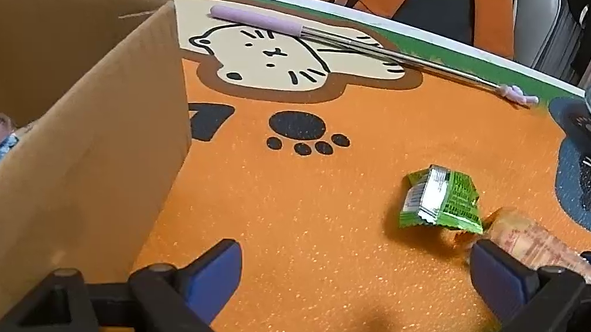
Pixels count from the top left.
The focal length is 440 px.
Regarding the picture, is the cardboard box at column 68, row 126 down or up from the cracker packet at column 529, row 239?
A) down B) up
B) up
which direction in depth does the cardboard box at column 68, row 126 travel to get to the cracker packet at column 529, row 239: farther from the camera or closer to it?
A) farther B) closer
A) farther
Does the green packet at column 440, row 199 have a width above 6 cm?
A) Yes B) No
B) No
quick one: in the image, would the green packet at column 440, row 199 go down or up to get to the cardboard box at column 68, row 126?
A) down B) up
B) up
